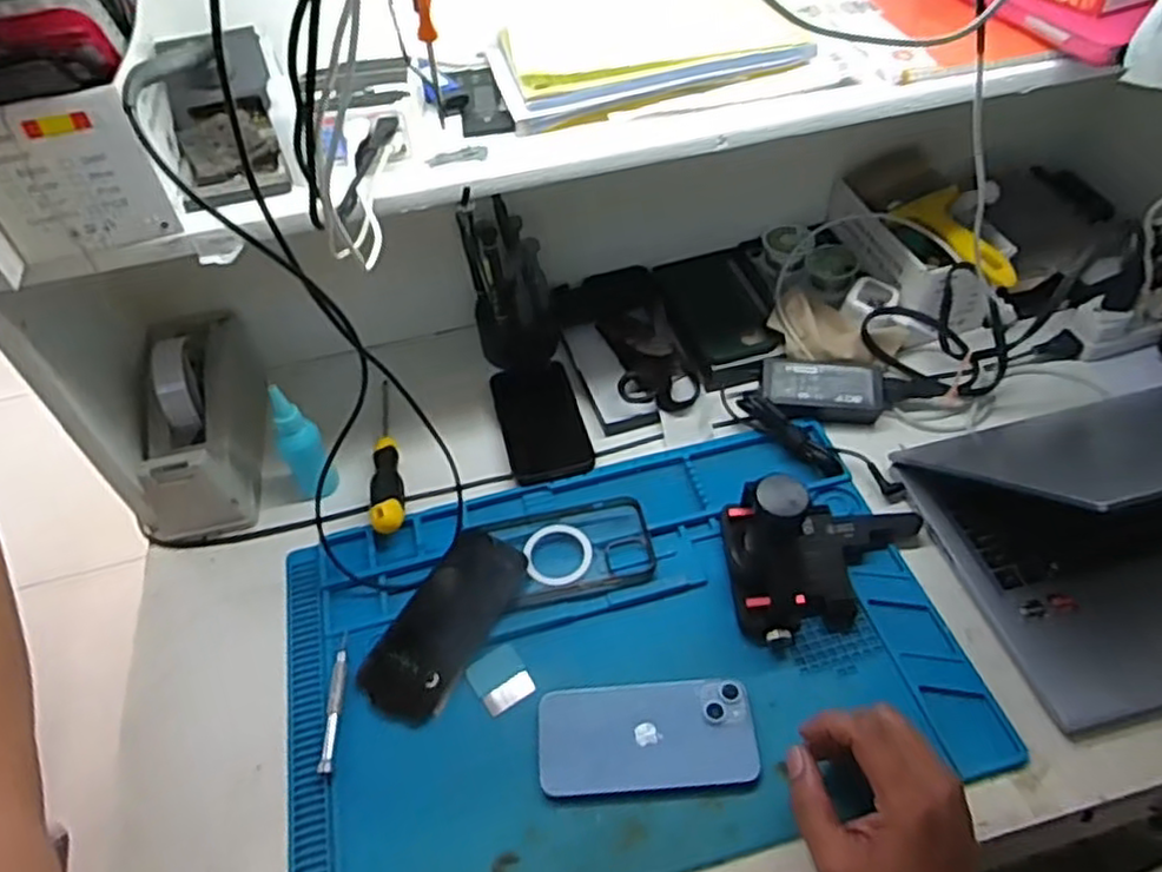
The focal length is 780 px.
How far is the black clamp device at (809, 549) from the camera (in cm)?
57.3
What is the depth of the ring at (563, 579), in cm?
63.2
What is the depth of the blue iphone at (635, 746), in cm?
53.9
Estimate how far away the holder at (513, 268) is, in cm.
75.0
